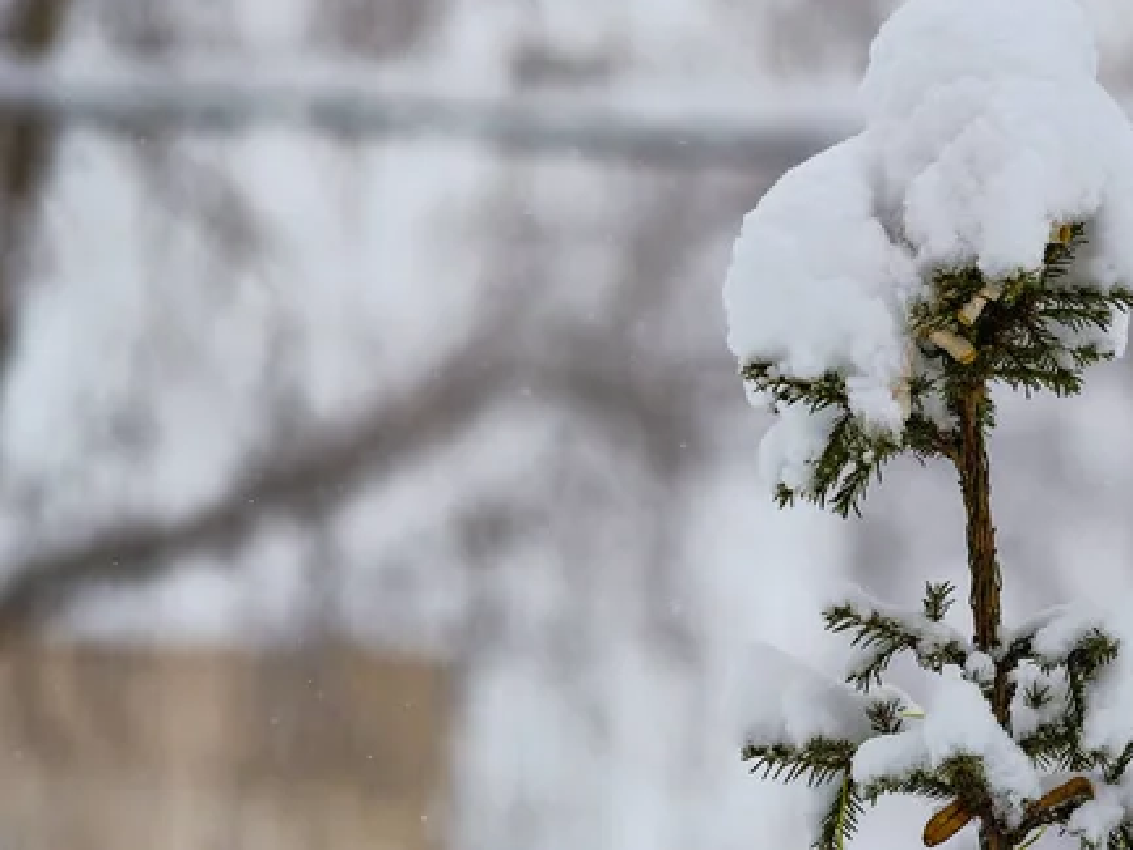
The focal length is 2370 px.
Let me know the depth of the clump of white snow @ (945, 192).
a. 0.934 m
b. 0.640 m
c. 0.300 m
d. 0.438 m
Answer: a
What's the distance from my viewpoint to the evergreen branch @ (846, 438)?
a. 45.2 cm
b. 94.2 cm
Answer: b
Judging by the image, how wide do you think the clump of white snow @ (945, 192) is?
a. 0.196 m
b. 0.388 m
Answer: a
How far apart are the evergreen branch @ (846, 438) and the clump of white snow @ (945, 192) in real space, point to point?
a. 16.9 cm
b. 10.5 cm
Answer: b
